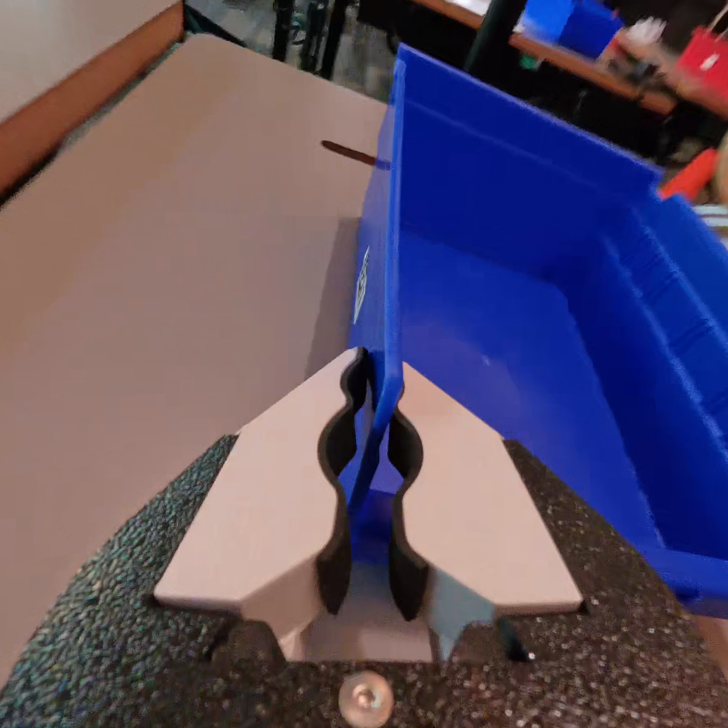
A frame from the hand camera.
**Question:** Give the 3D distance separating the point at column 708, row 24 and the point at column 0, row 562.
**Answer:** ~315.2cm

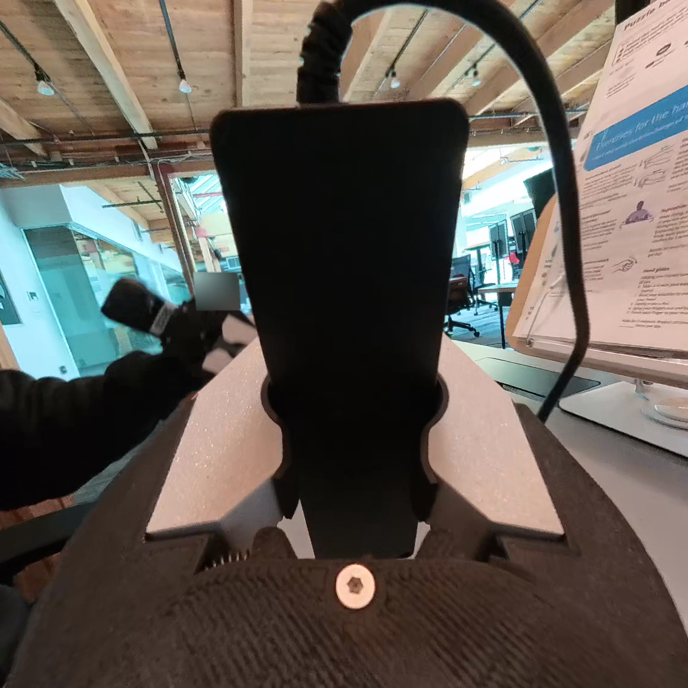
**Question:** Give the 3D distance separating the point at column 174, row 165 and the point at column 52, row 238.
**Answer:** ~191.9cm

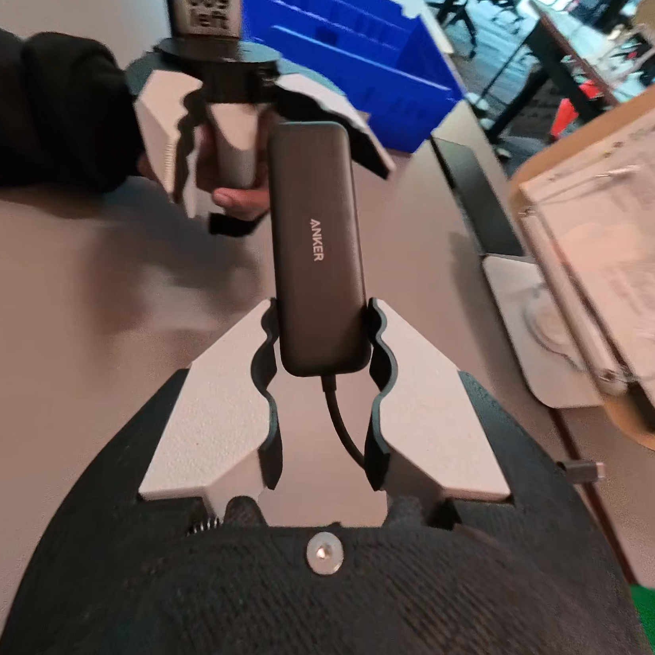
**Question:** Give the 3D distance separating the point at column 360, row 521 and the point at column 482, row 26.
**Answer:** ~529.4cm

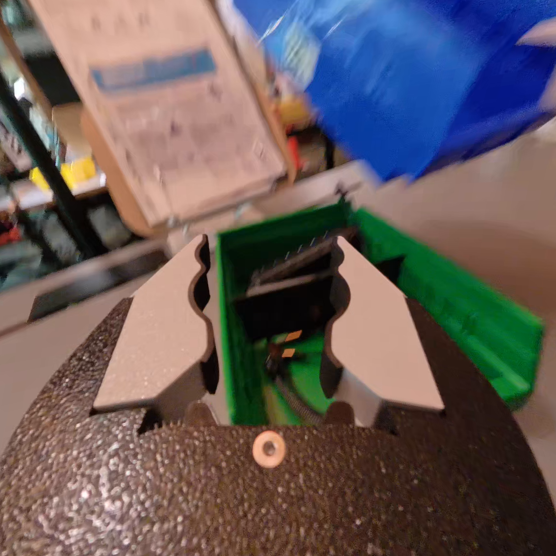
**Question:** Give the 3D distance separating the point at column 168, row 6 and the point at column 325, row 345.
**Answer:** ~67.5cm

